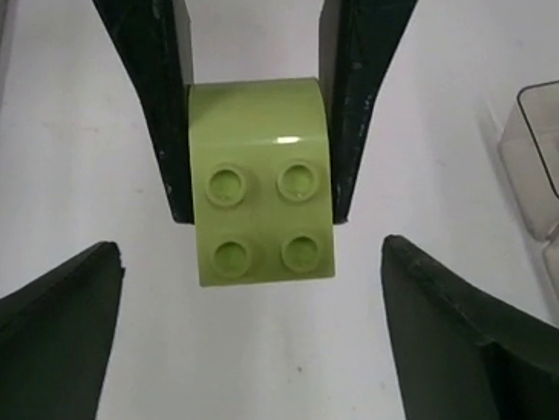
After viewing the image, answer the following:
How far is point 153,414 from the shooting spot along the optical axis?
0.363m

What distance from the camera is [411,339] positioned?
11.9 cm

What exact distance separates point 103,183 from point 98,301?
31.6 centimetres

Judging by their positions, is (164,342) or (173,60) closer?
(173,60)

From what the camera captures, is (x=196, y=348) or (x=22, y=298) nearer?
(x=22, y=298)

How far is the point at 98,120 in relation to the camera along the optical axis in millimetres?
453

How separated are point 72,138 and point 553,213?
0.333m

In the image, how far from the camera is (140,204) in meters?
0.420

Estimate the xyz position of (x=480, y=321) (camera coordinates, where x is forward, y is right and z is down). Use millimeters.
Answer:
(92, 30, 17)

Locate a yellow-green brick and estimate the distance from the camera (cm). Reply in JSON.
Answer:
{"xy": [259, 178], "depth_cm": 14.0}

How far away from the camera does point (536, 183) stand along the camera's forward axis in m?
0.355

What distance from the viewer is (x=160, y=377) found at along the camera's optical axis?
0.371m

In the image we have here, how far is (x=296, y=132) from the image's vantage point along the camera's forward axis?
0.139m

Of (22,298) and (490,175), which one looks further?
(490,175)

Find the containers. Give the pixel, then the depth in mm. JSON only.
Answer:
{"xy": [545, 117], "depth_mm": 388}

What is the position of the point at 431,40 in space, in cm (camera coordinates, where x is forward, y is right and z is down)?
(44.6, 11.3, -12.6)

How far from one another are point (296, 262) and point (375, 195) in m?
0.266

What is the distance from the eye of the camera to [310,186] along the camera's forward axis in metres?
0.141

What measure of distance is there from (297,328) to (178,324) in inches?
2.95
